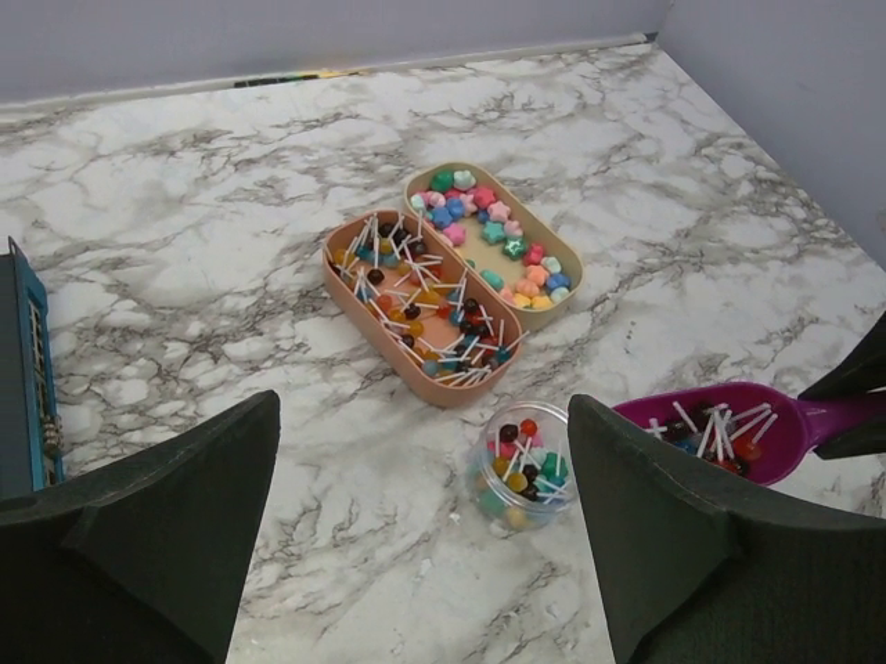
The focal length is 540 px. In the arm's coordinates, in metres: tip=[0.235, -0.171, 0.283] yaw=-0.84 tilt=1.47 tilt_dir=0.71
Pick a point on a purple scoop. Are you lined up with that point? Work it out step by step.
Purple scoop: pixel (805, 425)
Spot straight below the gripper: (362, 584)
Error right in the picture ~ 0.210 m
Error up in the picture ~ 0.049 m
Picture right, in the arm's axes = (cos(yaw), sin(yaw)) = (cos(-0.84), sin(-0.84)) = (0.667, -0.745)
Picture up, in the arm's axes = (-sin(yaw), cos(yaw)) = (0.745, 0.667)
Move = error right * picture right + error up * picture up = 0.210 * (0.667, -0.745) + 0.049 * (0.745, 0.667) = (0.177, -0.124) m
Target = tip + move = (0.235, -0.171) + (0.177, -0.124) = (0.412, -0.295) m
Distance to move = sqrt(0.177**2 + (-0.124)**2) = 0.216 m
Lined up (within 0.02 m)? 0.216 >= 0.02, so no
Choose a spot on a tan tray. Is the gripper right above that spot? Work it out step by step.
Tan tray: pixel (485, 255)
Spot straight below the gripper: (362, 584)
Error right in the picture ~ 0.094 m
Error up in the picture ~ 0.303 m
Picture right, in the arm's axes = (cos(yaw), sin(yaw)) = (cos(-0.84), sin(-0.84)) = (0.667, -0.745)
Picture up, in the arm's axes = (-sin(yaw), cos(yaw)) = (0.745, 0.667)
Move = error right * picture right + error up * picture up = 0.094 * (0.667, -0.745) + 0.303 * (0.745, 0.667) = (0.288, 0.132) m
Target = tip + move = (0.235, -0.171) + (0.288, 0.132) = (0.523, -0.039) m
Distance to move = sqrt(0.288**2 + 0.132**2) = 0.317 m
Lined up (within 0.02 m)? 0.317 >= 0.02, so no
